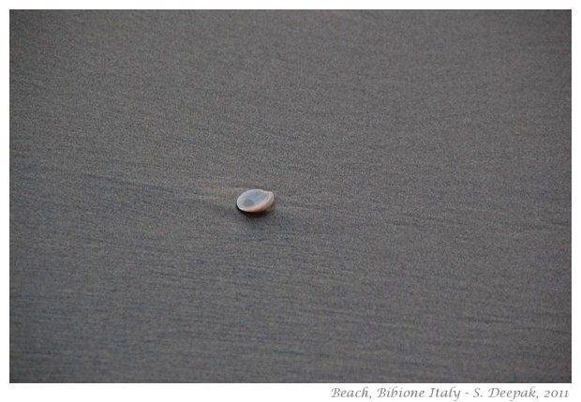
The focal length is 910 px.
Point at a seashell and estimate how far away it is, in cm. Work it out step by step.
Location: (255, 201)
Opposite edges: (236, 203), (274, 198)
Size in pixels = sqrt((274 - 236)^2 + (203 - 198)^2) = 38 px
Real size ≈ 3.3 cm
Distance = focal length * real size / size in pixels = 910 * 3.3 / 38 = 79.0 cm
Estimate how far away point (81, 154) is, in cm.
82.4
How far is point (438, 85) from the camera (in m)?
0.905
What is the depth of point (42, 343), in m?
0.724
